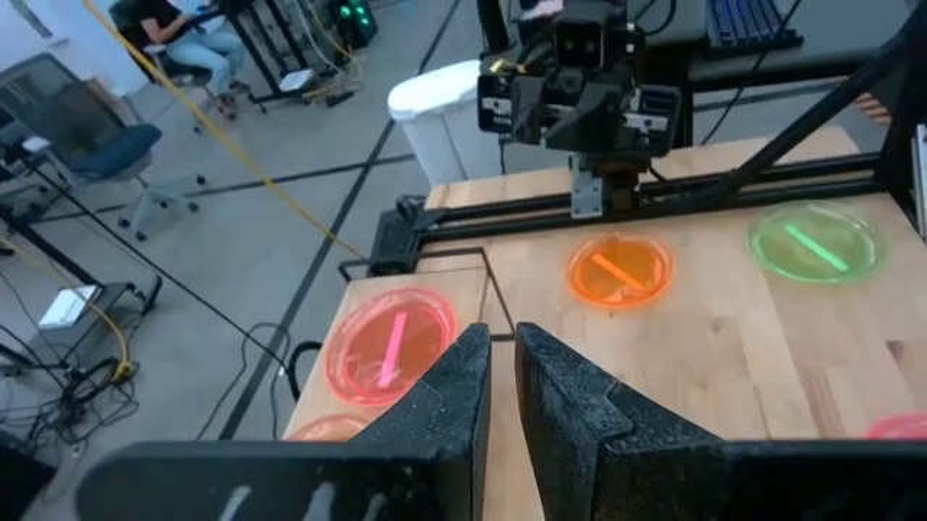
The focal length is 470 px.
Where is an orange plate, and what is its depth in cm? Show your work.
Position in the image: (619, 268)
Edge pixels: (569, 262), (668, 282)
Size in pixels = sqrt((668 - 569)**2 + (282 - 262)**2) = 101 px
Actual size ~ 14.9 cm
Depth = focal length * actual size / size in pixels = 470 * 14.9 / 101 = 69.3 cm
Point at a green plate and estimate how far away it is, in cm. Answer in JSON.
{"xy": [816, 245], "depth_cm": 62.8}
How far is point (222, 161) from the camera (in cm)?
382.2
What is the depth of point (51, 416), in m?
2.21
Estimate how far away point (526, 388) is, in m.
0.10
